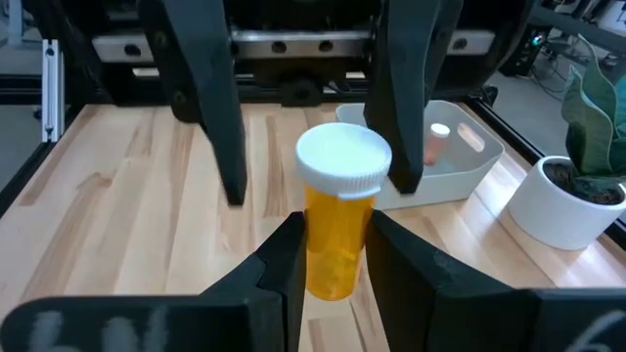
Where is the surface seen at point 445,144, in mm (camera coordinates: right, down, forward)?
(207, -46, 486)

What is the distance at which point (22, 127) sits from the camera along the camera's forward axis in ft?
1.571

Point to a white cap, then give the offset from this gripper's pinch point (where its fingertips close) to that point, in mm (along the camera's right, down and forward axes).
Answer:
(342,158), offset (-2, -22, -29)

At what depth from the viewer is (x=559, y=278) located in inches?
13.76

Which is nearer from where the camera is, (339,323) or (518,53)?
(339,323)

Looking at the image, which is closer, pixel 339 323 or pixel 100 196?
pixel 339 323

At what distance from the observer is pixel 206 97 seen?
91mm

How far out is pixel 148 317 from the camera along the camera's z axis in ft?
0.115

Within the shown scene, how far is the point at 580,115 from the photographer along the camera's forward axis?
0.990 feet

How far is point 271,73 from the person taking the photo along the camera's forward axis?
148 mm

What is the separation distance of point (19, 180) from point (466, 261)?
54.9cm

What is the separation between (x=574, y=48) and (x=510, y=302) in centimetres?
427.0

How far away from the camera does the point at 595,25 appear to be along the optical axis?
2697mm

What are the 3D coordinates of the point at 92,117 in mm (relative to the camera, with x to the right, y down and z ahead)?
(-357, -92, 517)

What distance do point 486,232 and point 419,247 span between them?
374 millimetres

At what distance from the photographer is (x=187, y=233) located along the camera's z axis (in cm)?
35.6

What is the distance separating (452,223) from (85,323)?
1.380 ft
